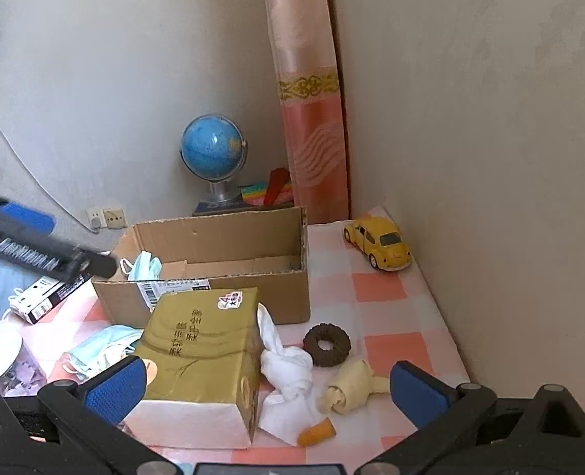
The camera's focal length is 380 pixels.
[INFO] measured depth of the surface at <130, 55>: 113.0 cm
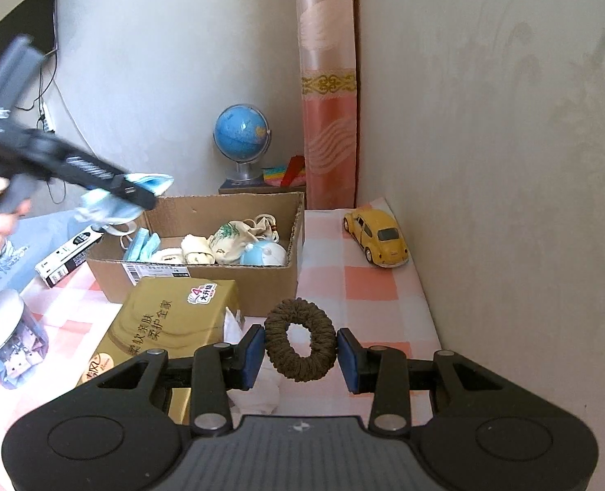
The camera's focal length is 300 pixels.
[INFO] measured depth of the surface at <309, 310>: 13.4 cm
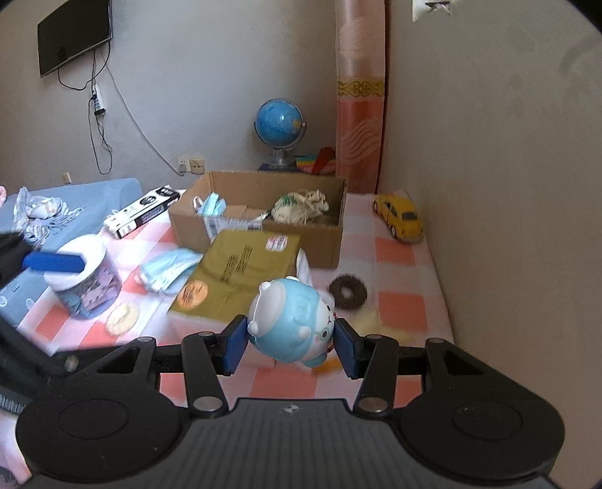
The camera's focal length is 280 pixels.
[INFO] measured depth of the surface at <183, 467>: 3.5 cm
